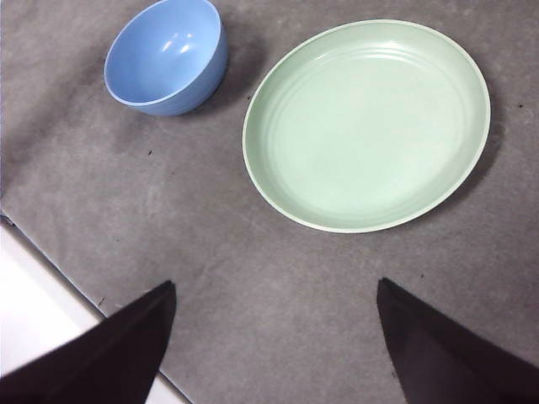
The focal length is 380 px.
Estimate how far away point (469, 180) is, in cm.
29.2
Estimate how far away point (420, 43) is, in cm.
33.1
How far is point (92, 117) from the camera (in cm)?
45.9
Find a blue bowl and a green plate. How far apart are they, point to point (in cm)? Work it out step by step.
Blue bowl: at (165, 63), depth ≈ 43.9 cm
Green plate: at (365, 126), depth ≈ 33.5 cm
Gap across the image ≈ 22.7 cm
Depth gap = 43.9 - 33.5 = 10.4 cm
Straight-line distance = √(gap across the image² + depth gap²) = √(22.7² + 10.4²) = 25.0 cm
